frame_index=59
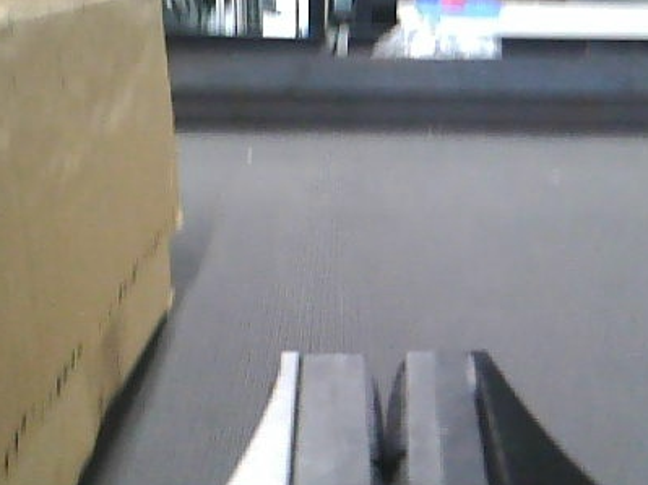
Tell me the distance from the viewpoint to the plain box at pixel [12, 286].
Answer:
29.3 cm.
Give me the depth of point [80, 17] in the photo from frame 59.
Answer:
35.1 cm.
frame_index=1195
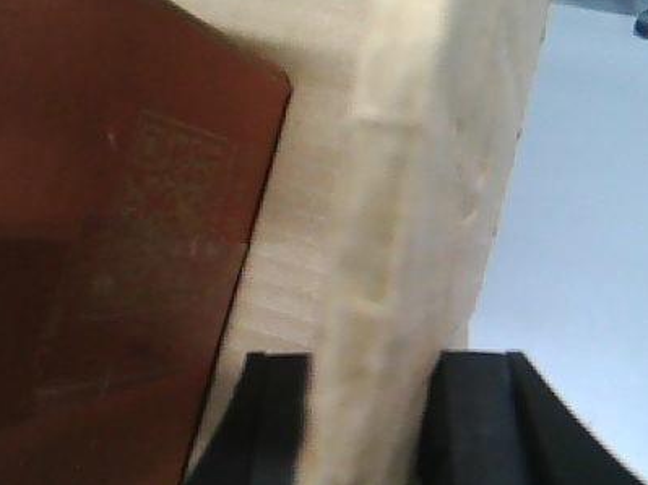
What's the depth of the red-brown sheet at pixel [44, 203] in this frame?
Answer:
22.4 cm.
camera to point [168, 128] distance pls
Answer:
26.2 cm.
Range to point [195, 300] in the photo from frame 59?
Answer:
54.8 cm.
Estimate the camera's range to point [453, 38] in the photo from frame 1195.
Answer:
7.9 cm.
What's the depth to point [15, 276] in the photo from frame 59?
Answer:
29.4 cm.
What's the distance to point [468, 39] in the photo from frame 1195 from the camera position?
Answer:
8.8 cm.
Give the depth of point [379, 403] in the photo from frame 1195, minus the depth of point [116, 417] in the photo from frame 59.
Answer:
-34.5 cm.
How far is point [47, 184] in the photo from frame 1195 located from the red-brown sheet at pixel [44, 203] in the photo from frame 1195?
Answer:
0.6 cm.
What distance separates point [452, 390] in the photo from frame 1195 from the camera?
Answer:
9.8 cm.
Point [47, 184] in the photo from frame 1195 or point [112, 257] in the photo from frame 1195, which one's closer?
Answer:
Point [47, 184] in the photo from frame 1195.
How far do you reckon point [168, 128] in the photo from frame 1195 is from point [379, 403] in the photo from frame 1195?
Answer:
19.6 cm.
